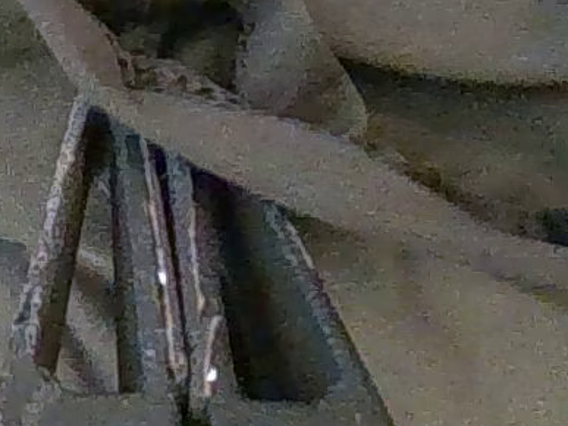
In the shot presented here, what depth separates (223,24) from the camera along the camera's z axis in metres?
0.148

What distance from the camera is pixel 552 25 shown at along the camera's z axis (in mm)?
158

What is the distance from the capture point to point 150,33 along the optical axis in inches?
5.70

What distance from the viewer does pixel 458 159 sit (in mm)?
166

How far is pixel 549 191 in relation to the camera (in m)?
0.170

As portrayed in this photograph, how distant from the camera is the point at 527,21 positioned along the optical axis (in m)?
0.158

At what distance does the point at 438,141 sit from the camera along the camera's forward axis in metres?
0.165

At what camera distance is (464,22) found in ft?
0.516
